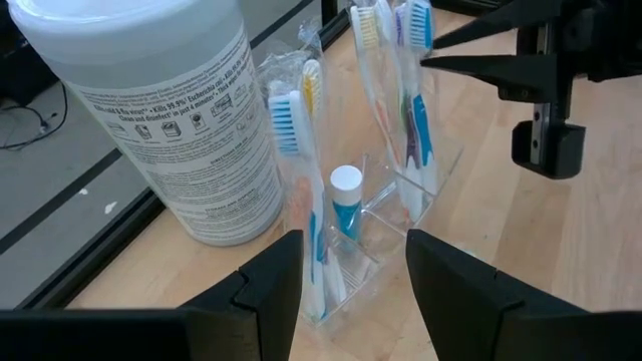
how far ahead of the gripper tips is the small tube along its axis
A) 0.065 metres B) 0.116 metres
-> B
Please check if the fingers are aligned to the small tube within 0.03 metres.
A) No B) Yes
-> B
